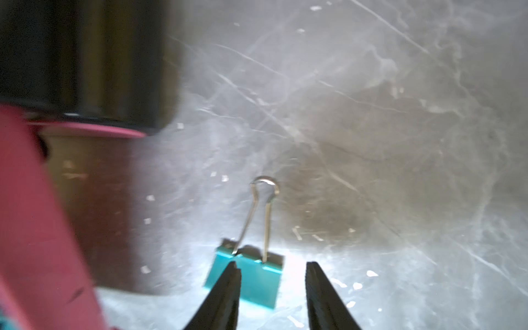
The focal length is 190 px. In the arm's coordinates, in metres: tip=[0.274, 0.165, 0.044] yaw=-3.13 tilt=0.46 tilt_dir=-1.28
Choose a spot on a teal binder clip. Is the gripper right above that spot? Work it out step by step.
Teal binder clip: pixel (261, 271)
Where the gripper would land: (277, 237)
Offset right in the picture ≈ -0.011 m
Offset up in the picture ≈ -0.022 m
Picture right, in the arm's axes = (cos(yaw), sin(yaw)) = (cos(-3.13), sin(-3.13)) = (-1.000, -0.012)
Picture up, in the arm's axes = (-sin(yaw), cos(yaw)) = (0.012, -1.000)
Move = offset right × picture right + offset up × picture up = -0.011 × (-1.000, -0.012) + (-0.022) × (0.012, -1.000) = (0.011, 0.022) m
Target = tip + move = (0.274, 0.165) + (0.011, 0.022) = (0.285, 0.187) m
Length of the move = √(0.011² + 0.022²) = 0.025 m
Lined up (within 0.02 m)? 0.025 ≥ 0.02, so no
